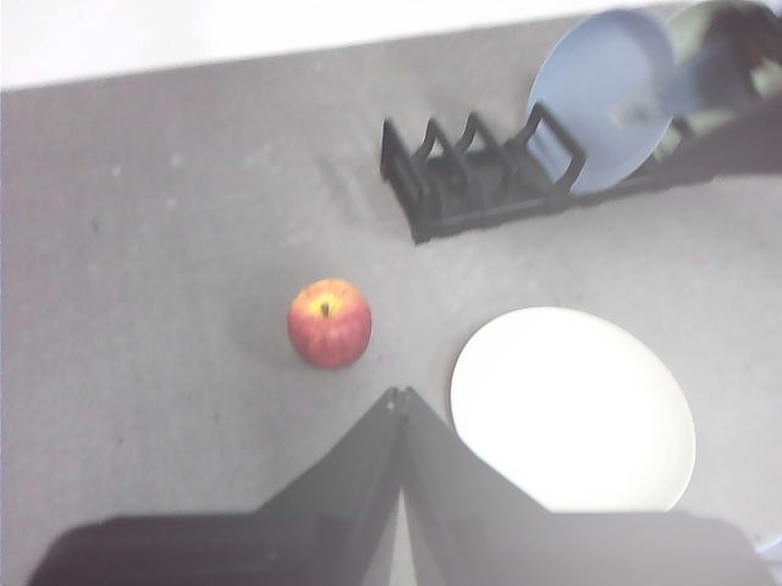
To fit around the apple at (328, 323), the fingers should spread 6.9 centimetres.
